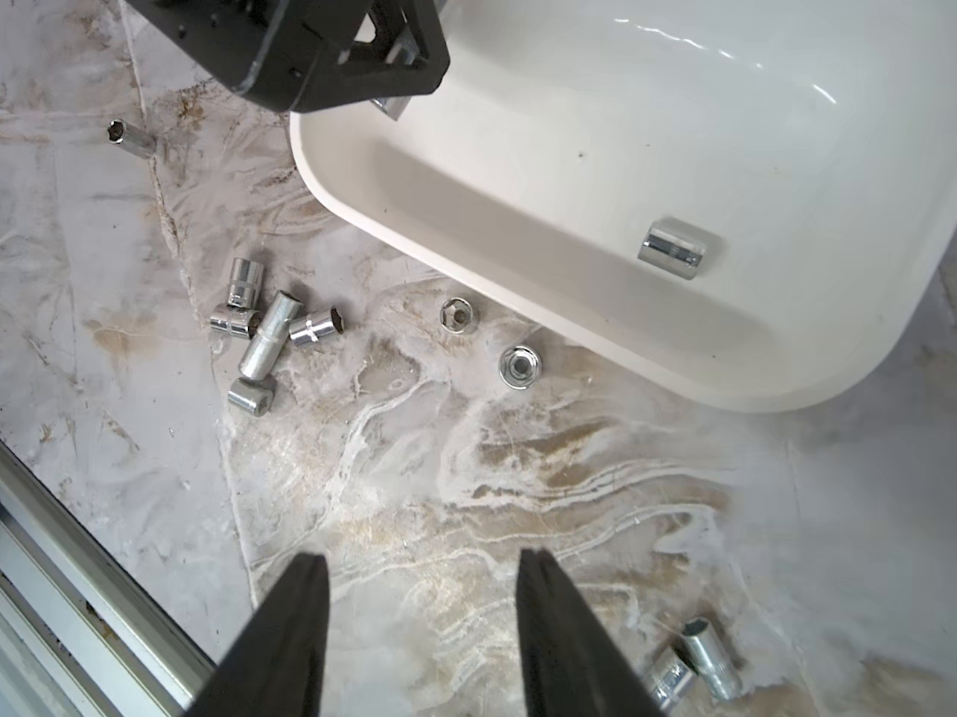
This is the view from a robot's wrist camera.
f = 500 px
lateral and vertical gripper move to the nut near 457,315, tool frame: right 0.6 in, down 1.4 in
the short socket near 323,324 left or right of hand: left
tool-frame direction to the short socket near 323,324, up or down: down
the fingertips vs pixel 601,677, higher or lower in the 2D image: higher
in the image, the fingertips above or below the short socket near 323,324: below
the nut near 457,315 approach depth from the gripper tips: 6.3 in
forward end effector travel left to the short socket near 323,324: 6.7 in
